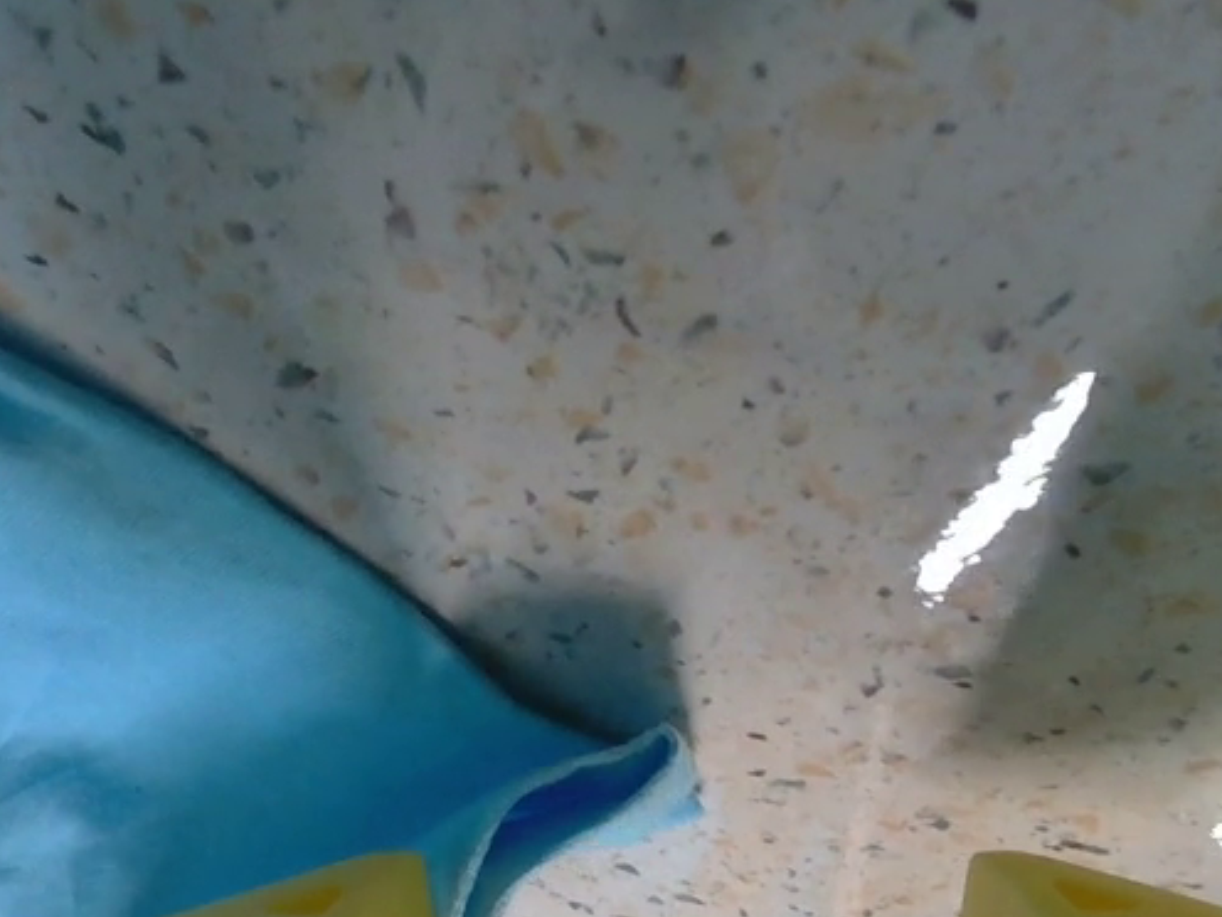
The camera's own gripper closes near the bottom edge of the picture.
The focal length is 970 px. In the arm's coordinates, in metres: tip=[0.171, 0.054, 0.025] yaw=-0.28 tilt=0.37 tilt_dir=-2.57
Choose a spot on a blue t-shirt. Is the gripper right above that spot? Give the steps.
Blue t-shirt: pixel (604, 790)
Where the gripper would land: (736, 740)
Offset right in the picture ≈ -0.012 m
Offset up in the picture ≈ -0.004 m
Picture right, in the arm's axes = (cos(yaw), sin(yaw)) = (cos(-0.28), sin(-0.28)) = (0.961, -0.276)
Picture up, in the arm's axes = (-sin(yaw), cos(yaw)) = (0.276, 0.961)
Move = offset right × picture right + offset up × picture up = -0.012 × (0.961, -0.276) + (-0.004) × (0.276, 0.961) = (-0.013, -0.001) m
Target = tip + move = (0.171, 0.054) + (-0.013, -0.001) = (0.158, 0.053) m
Distance to move = √((-0.013)² + (-0.001)²) = 0.013 m
Lined up (within 0.02 m)? 0.013 < 0.02, so yes
